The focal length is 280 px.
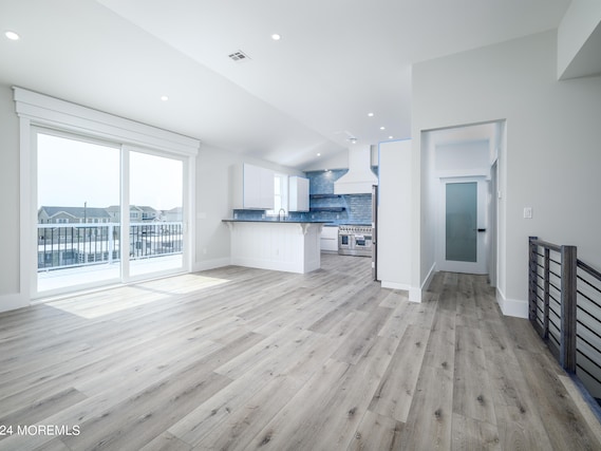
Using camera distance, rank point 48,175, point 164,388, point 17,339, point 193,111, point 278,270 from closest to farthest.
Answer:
point 164,388 → point 17,339 → point 48,175 → point 193,111 → point 278,270

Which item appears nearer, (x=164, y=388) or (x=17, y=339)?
(x=164, y=388)

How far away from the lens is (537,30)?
2.75m

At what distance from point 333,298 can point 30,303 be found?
377 centimetres

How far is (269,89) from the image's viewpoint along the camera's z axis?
4.21 m

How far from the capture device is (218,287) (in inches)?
172

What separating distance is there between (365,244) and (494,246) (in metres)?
3.72

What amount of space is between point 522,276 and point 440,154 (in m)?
3.19

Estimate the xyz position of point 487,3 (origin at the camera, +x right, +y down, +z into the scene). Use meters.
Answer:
(1.66, -1.96, 2.39)

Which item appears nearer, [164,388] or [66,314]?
[164,388]

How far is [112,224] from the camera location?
182 inches

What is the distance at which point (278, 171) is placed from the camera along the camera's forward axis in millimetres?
8194

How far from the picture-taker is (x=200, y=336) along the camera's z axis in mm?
2580

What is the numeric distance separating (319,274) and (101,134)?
4.16 m

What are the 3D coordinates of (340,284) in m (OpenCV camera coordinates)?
(0.66, 0.96, 4.48)

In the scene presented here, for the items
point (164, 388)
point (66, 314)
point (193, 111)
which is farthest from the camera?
point (193, 111)

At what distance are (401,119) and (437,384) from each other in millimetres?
4858

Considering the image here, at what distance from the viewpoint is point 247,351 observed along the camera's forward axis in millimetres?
2280

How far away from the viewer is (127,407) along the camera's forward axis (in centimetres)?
164

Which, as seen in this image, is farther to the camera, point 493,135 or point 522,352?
point 493,135

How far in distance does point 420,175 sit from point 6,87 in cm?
506

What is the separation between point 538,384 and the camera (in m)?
1.74

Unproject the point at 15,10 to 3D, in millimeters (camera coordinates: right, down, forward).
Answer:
(-2510, -1904, 2578)
